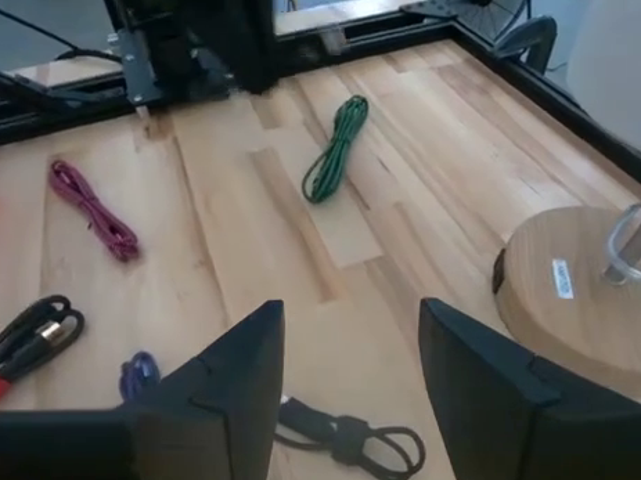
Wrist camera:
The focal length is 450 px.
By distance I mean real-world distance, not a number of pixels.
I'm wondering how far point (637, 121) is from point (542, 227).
16.8 centimeters or so.

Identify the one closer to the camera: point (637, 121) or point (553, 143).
Pretty sure it's point (637, 121).

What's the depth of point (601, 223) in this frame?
That's 33.5 centimeters.

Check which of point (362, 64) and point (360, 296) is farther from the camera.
Point (362, 64), by depth.

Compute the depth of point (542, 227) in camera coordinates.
Roughly 33.7 centimeters from the viewpoint.

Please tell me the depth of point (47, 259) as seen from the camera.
38.0 centimeters, roughly.

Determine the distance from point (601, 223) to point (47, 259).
44.7 centimeters or so.

